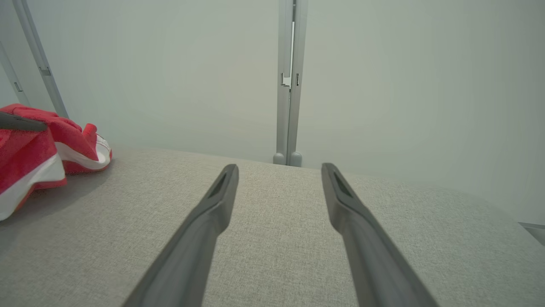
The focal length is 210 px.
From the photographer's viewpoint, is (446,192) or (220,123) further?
(220,123)

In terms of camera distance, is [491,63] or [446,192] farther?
[491,63]

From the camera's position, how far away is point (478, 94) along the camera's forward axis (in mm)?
522

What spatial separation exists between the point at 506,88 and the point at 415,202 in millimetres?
480

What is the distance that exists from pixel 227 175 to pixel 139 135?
87.9 centimetres

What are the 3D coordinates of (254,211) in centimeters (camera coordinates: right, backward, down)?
(-2.4, -27.7, 7.7)

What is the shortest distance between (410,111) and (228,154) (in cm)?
58.7

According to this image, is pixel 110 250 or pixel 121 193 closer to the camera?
pixel 110 250

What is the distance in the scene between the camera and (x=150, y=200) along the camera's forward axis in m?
0.29

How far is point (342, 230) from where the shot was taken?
0.08 metres

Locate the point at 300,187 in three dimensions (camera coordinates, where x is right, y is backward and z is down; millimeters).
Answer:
(44, -334, 56)

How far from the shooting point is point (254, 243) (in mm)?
230

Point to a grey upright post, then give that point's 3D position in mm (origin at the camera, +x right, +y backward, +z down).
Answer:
(289, 85), at (48, -613, -198)

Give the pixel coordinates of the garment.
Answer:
[29, 145]

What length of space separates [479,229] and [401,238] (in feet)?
0.41

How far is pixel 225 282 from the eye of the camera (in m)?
0.19

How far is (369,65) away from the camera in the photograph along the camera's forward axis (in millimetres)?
547

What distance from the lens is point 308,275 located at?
0.658 ft

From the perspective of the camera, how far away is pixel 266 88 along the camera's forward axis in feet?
2.06
